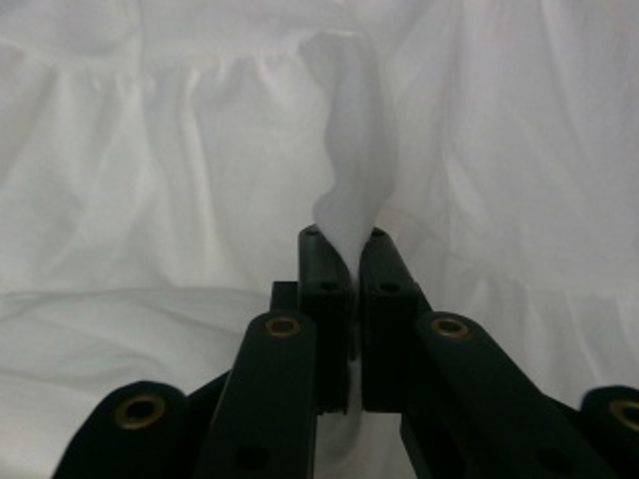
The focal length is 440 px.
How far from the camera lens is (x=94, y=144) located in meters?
0.21

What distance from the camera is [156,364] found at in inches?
6.40

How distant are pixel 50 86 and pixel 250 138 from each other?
116 mm

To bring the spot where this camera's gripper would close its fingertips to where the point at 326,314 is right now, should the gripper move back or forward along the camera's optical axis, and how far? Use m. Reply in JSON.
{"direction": "back", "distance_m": 0.030}

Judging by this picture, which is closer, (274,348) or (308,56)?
(274,348)

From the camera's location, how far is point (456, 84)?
0.20 m

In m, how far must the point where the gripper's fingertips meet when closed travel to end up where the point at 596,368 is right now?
0.10

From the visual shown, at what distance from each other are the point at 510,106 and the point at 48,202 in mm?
220

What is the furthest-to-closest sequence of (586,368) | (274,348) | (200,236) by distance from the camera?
(200,236)
(586,368)
(274,348)

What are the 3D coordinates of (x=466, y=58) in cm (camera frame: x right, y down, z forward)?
(6.6, -8.1, 19.8)

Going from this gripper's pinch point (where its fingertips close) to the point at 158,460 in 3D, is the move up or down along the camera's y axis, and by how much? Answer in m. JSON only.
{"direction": "down", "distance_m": 0.019}

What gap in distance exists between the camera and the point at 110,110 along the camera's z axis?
21.7 cm

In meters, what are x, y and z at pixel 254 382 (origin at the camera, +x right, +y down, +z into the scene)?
(-0.009, 0.020, 0.061)

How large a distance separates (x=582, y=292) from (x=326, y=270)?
120mm

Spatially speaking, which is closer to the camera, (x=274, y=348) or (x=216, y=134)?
(x=274, y=348)

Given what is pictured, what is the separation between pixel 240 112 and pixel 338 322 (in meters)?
0.15

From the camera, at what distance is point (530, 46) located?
0.20 meters

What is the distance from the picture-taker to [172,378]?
158 millimetres

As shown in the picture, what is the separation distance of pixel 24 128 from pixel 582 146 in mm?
265

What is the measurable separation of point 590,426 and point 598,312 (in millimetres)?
115

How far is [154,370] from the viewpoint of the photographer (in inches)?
6.35

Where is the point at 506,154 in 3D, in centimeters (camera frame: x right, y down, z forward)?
(7.9, -3.6, 18.8)

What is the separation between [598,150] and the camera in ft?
0.61

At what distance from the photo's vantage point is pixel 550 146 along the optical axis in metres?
0.19

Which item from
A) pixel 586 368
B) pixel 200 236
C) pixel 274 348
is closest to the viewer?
pixel 274 348

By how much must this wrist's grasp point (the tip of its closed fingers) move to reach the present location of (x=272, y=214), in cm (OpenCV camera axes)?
(-2.3, -1.7, 7.4)
